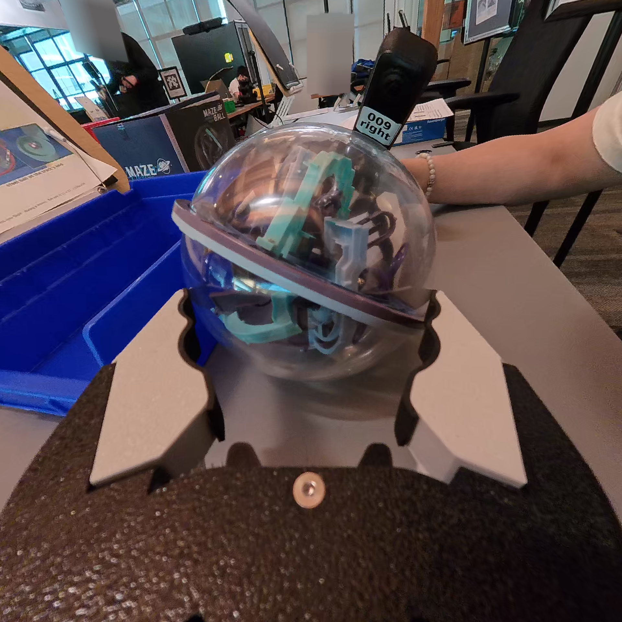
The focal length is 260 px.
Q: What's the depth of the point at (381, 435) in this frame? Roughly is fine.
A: 17 centimetres.
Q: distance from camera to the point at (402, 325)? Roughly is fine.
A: 11 centimetres.
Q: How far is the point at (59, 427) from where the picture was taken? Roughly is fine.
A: 6 centimetres.
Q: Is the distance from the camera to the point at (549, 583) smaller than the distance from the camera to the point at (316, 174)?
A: Yes.
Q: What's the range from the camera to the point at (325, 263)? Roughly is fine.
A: 11 centimetres.
